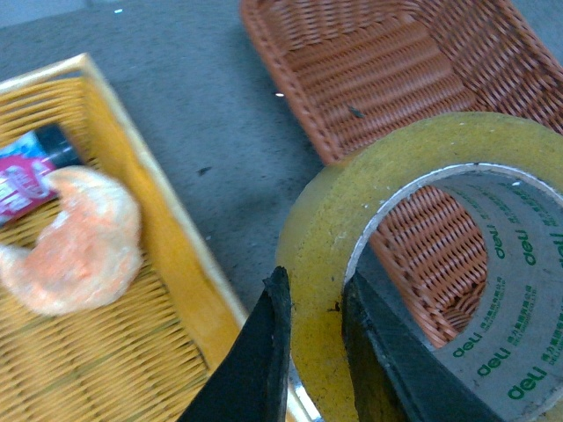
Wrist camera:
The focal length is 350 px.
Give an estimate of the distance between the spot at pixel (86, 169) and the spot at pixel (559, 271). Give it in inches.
Looks like 10 in.
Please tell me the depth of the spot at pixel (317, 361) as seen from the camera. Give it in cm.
It's 9 cm away.
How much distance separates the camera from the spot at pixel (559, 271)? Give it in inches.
About 4 in from the camera.
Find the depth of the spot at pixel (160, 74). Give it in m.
Close to 0.33 m.
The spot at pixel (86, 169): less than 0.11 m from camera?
Nope
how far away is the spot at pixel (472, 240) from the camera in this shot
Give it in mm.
Maybe 302 mm.
